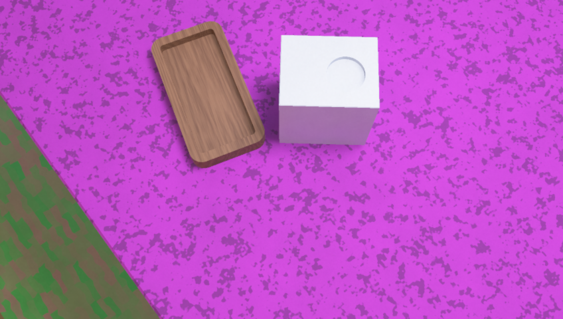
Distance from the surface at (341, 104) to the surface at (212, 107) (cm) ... 12
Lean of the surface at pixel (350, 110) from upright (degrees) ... 1
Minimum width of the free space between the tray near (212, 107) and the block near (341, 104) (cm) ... 1
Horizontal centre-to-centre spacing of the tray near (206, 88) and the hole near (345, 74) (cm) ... 10
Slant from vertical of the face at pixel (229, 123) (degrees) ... 90
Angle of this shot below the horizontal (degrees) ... 72
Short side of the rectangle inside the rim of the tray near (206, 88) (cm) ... 4
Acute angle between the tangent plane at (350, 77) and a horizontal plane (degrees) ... 0
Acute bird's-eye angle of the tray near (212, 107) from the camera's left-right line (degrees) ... 68
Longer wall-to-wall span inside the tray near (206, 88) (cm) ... 10
